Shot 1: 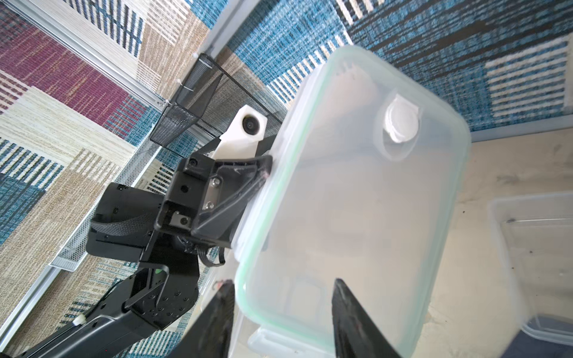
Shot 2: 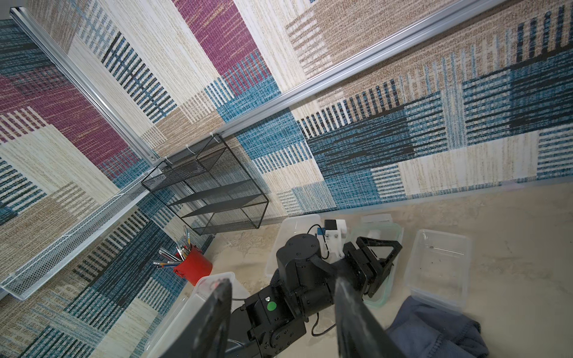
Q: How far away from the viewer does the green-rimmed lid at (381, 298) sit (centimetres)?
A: 42.5 centimetres
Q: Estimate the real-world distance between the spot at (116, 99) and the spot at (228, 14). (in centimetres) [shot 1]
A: 56.1 centimetres
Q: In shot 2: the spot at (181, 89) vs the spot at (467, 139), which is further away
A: The spot at (181, 89)
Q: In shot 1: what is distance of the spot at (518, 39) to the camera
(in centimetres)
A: 25.3 centimetres
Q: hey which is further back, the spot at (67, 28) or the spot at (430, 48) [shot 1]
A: The spot at (67, 28)
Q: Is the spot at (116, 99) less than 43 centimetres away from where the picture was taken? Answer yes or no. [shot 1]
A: No
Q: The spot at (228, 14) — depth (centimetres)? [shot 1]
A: 32.1 centimetres
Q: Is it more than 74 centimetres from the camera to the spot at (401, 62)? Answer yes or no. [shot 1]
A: No
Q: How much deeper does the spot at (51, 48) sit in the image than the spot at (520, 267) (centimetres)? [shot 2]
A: 29.3 centimetres
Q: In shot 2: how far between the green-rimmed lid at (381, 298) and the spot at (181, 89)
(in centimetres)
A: 73.4 centimetres
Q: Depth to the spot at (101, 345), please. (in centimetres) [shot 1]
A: 23.1 centimetres
